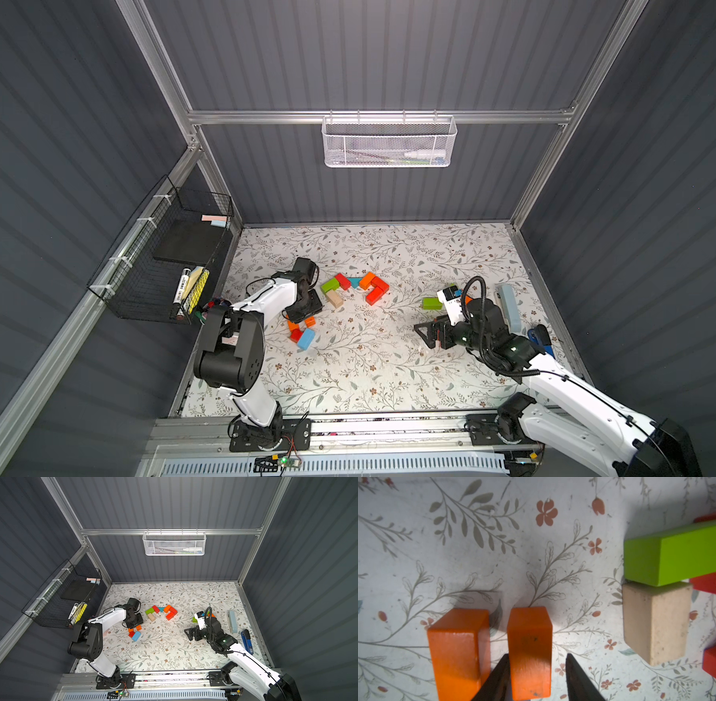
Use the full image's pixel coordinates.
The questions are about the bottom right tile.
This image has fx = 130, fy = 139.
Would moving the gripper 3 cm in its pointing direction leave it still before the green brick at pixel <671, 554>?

No.

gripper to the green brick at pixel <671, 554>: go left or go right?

Right.

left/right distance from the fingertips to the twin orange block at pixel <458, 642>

Left by 48 mm.

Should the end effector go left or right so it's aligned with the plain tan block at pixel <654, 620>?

Right.

